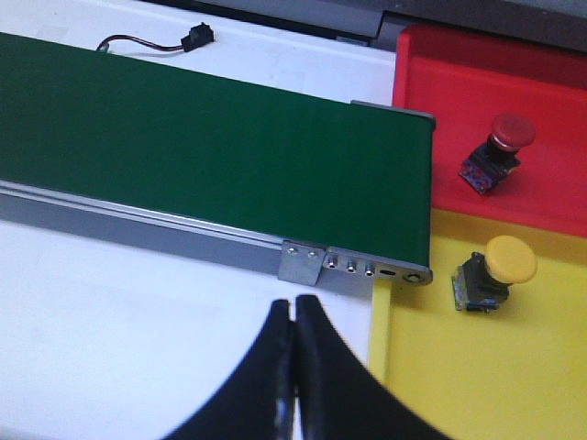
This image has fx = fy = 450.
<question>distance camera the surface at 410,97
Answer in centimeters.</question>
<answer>Around 51.5 cm</answer>
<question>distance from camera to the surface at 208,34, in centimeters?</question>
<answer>Around 52.6 cm</answer>
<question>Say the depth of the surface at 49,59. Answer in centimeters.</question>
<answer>Around 40.3 cm</answer>
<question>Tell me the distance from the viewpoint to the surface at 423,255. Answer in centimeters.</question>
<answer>Around 33.6 cm</answer>
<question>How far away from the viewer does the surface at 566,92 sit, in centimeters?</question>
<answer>Around 54.3 cm</answer>
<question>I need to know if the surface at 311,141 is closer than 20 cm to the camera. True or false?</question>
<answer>False</answer>
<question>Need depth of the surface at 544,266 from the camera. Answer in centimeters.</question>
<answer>Around 41.7 cm</answer>
